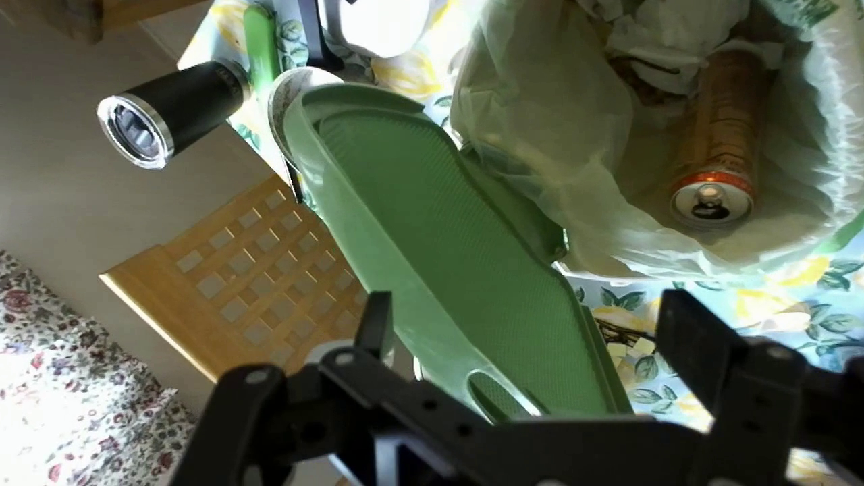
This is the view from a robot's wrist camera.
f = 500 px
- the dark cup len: 7 inches.
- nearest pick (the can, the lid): The lid.
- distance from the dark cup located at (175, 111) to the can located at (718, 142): 23 inches.
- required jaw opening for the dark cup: 4 inches.
